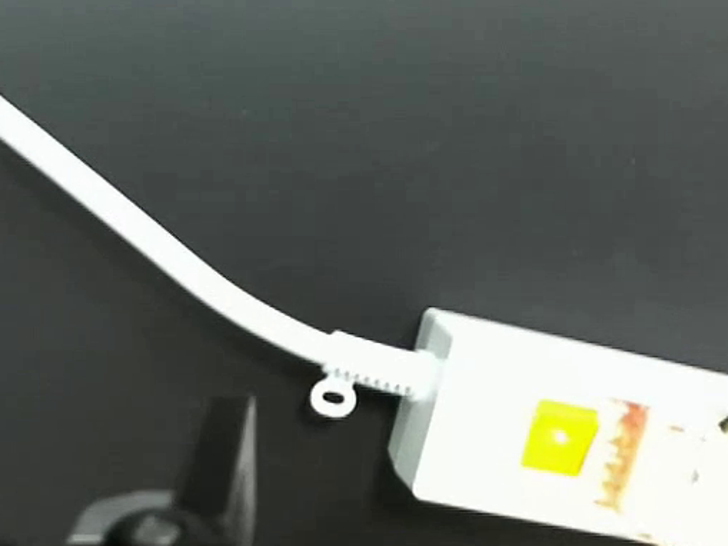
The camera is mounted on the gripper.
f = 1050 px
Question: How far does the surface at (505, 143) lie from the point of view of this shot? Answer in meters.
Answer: 0.321

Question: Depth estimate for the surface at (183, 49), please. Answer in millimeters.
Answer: 299

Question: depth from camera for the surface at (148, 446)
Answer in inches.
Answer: 12.4

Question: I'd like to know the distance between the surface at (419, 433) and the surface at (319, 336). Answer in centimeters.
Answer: 4.1

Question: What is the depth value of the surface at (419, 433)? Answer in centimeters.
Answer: 30.0

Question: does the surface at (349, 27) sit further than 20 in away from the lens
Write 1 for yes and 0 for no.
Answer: 0

